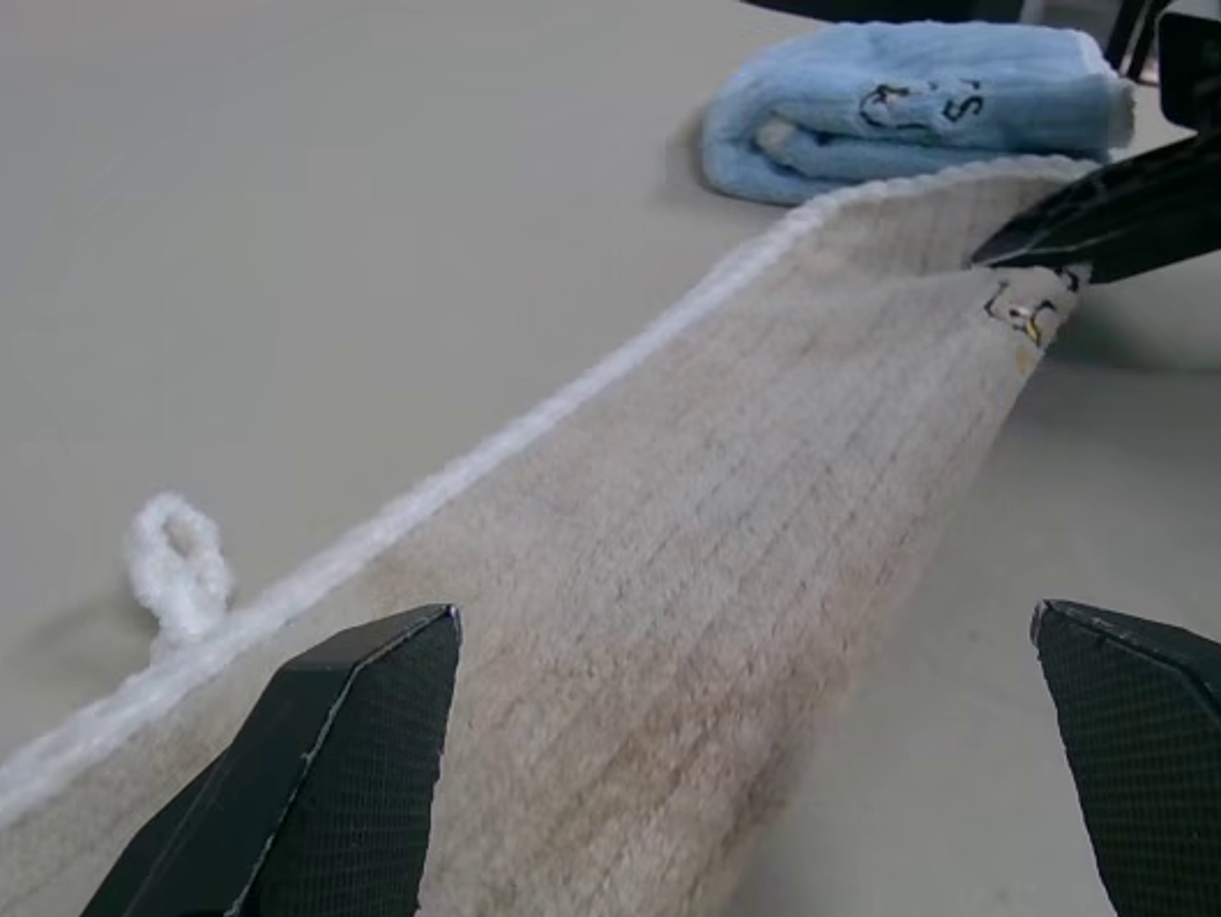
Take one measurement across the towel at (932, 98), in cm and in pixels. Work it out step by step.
Physical size ~ 14.5 cm
Edge pixels: (703, 130), (1113, 73)
Apparent size = sqrt((1113 - 703)**2 + (130 - 73)**2) = 414 px
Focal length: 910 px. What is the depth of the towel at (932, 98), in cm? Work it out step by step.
Distance = focal length * physical size / apparent size = 910 * 14.5 / 414 = 31.9 cm
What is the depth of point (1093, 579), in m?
0.191
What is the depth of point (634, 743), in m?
0.137
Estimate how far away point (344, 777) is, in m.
0.071
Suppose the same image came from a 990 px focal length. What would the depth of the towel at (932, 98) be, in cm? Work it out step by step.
Distance = focal length * physical size / apparent size = 990 * 14.5 / 414 = 34.7 cm
